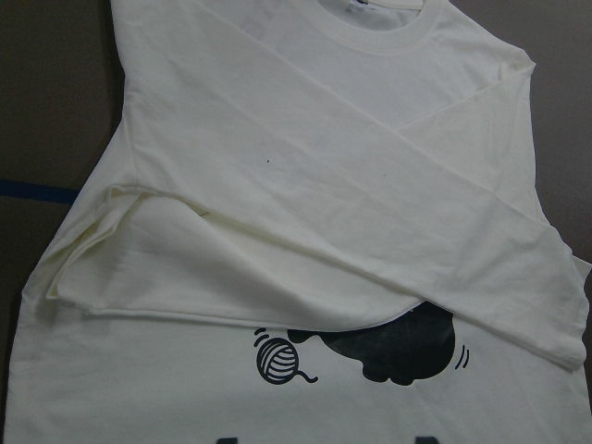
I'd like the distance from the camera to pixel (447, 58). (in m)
0.450m.
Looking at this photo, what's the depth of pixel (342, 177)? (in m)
0.360m.
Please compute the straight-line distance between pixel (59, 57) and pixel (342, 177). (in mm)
223mm.
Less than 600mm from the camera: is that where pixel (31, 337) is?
Yep.
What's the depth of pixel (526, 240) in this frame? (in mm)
435mm.
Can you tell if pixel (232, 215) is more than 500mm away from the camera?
Nope.
